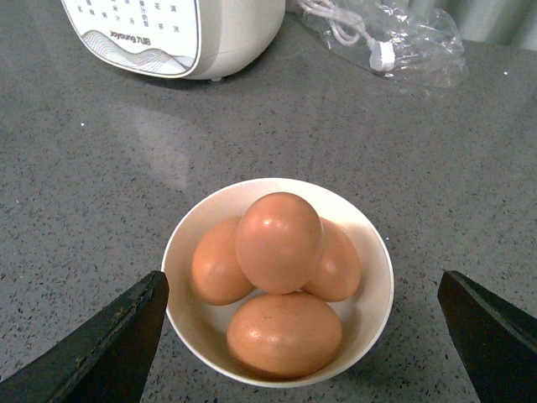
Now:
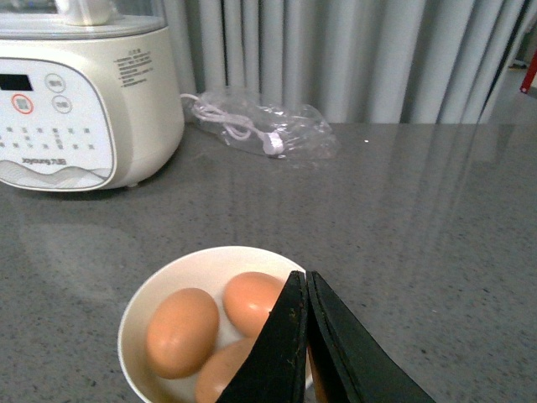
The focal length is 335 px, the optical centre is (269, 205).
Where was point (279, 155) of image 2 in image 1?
[387, 73]
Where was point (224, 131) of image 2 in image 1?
[328, 30]
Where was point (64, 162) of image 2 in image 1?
[148, 42]
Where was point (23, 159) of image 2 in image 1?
[111, 32]
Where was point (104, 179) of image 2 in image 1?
[186, 68]
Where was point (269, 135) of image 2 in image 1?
[381, 45]
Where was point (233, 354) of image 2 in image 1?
[273, 308]
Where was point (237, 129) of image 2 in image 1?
[345, 30]
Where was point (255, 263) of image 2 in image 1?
[323, 207]
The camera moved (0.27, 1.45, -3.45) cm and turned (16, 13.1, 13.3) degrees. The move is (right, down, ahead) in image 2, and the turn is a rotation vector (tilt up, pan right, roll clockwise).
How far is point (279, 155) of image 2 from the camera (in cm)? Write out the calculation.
In image 1: (387, 73)
Lens distortion: small
Without the rotation = (387, 73) rotated by (-16, -13.1, -13.3) degrees = (282, 163)
Parallax in y = 163 − 155 = 8 px, too small to triangulate
Depth ≈ 46.5 cm
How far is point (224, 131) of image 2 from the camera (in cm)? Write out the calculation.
In image 1: (328, 30)
Lens distortion: small
Without the rotation = (328, 30) rotated by (-16, -13.1, -13.3) degrees = (222, 137)
Parallax in y = 137 − 131 = 6 px, too small to triangulate
Depth ≈ 51.4 cm
